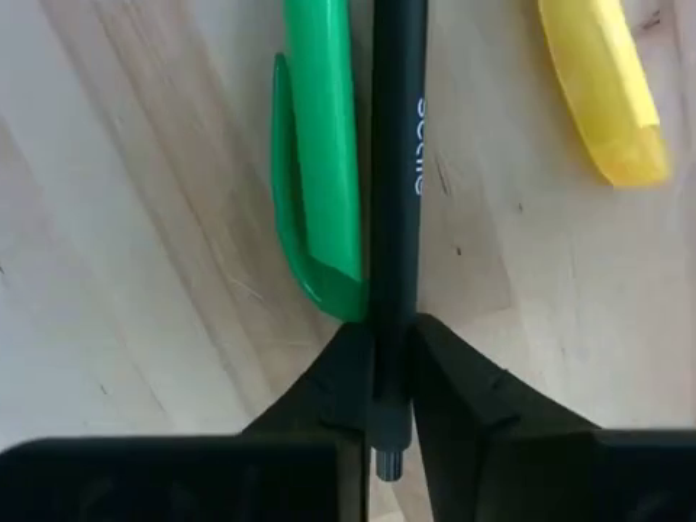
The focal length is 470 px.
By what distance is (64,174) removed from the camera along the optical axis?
0.314 ft

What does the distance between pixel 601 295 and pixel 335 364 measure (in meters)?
0.065

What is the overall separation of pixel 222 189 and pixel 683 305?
106mm

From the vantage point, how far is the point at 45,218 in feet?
0.323

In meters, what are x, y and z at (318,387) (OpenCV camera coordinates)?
(-0.004, 0.019, 0.070)

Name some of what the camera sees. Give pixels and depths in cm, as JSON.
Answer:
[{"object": "green pen", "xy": [322, 173], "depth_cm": 8.6}, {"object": "yellow highlighter", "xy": [602, 87], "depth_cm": 8.3}]

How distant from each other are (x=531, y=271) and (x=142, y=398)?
94 mm

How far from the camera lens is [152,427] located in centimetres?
11.4

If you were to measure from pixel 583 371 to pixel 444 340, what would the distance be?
0.148ft

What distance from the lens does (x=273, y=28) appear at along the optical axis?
0.088m

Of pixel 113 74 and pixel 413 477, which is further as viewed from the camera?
pixel 413 477

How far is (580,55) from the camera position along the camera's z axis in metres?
0.083

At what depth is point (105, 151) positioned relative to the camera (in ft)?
0.310

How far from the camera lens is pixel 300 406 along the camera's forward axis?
0.064 metres

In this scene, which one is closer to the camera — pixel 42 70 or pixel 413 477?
pixel 42 70

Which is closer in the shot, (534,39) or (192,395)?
(534,39)

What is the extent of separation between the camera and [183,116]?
93 mm

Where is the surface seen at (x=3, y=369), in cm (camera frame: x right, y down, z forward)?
(-7.9, 2.5, 10.9)
